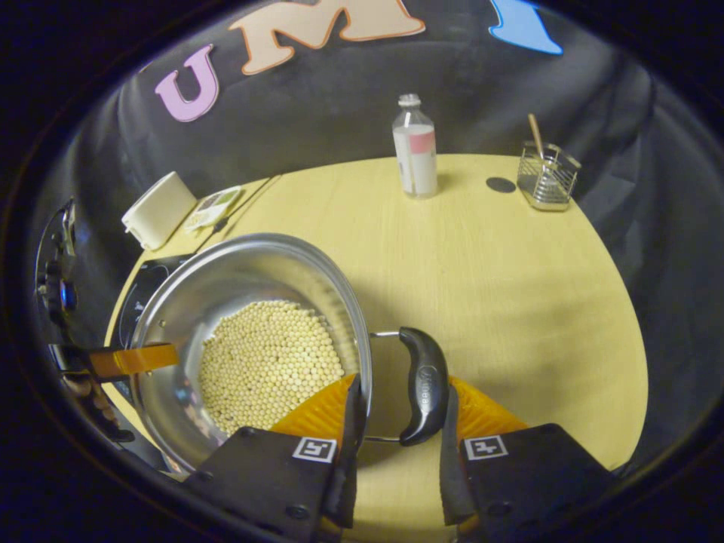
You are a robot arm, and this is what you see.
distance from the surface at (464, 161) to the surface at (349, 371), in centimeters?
49.9
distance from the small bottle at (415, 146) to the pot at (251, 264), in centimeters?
27.6
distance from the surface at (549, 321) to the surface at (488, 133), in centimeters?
45.5
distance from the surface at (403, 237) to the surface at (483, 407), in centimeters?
28.6
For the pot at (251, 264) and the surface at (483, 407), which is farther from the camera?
pot at (251, 264)
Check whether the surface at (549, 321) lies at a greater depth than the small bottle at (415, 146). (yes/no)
No
